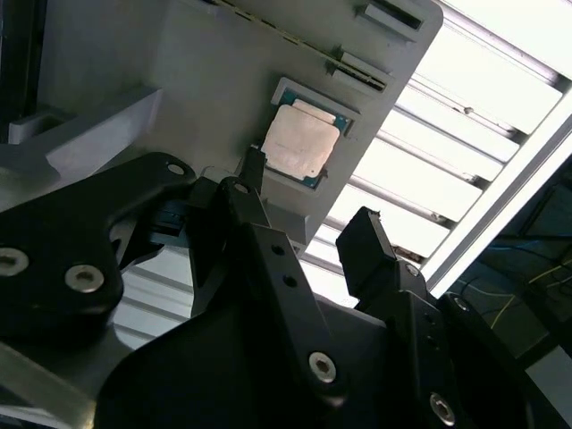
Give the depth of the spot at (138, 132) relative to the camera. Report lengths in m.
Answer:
approx. 0.221 m
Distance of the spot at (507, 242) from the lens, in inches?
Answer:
approx. 47.1 in
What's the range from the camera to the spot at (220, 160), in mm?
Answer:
approx. 254 mm
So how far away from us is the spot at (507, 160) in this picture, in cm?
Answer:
approx. 25.8 cm
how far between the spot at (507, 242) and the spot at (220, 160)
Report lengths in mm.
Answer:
approx. 1246 mm
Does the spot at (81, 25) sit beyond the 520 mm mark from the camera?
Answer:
no
